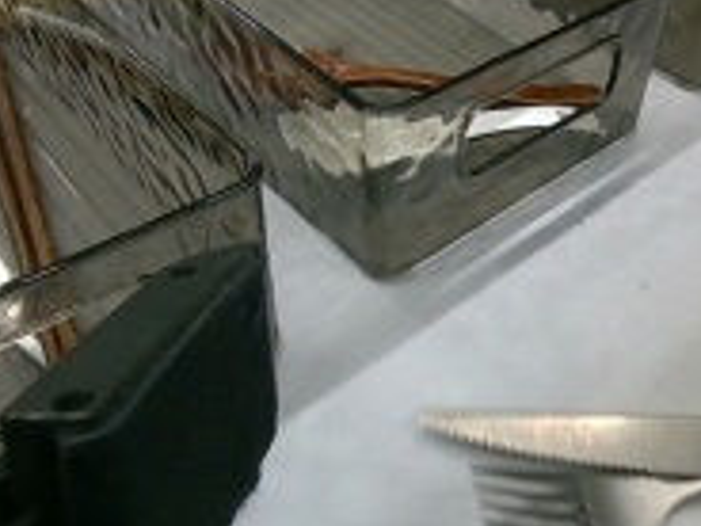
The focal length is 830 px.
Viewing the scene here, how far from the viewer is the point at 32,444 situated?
0.069 m

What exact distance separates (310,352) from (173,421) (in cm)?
20.7

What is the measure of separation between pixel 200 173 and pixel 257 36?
0.050 meters

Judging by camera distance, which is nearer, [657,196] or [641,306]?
[641,306]

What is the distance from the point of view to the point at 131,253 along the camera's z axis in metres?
0.216

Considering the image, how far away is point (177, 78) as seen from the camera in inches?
14.11

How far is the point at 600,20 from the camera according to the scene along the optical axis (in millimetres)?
280

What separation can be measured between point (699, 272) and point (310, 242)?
0.147 metres

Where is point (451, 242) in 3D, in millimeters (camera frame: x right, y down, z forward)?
(39, -8, 310)

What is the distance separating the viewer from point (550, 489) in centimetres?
24.2

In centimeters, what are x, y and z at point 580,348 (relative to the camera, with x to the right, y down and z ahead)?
(7.9, 3.0, 27.6)

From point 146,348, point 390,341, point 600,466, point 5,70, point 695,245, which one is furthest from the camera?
point 5,70

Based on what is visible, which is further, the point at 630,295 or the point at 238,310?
the point at 630,295

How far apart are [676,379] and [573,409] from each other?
0.038 metres

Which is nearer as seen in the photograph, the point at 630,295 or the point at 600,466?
the point at 600,466

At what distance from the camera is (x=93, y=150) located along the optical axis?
35.0cm

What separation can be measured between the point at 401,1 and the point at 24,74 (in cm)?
17.8

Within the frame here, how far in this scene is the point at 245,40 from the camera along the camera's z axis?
0.290m

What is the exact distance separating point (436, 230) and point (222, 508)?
21.7cm

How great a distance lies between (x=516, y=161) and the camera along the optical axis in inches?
11.96

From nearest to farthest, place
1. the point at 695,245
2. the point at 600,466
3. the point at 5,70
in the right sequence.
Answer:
the point at 600,466, the point at 695,245, the point at 5,70

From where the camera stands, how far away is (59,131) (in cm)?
36.4

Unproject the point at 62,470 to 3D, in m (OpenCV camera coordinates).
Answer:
(-0.021, 0.015, 0.068)
